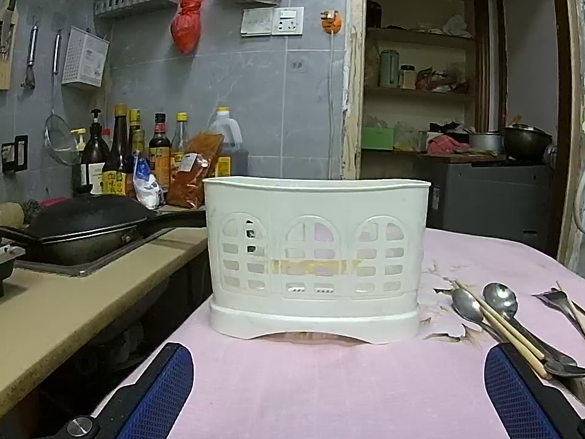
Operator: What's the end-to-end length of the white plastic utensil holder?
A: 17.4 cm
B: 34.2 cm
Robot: A
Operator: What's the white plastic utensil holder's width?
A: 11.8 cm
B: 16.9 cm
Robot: A
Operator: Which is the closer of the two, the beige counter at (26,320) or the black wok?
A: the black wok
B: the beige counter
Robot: B
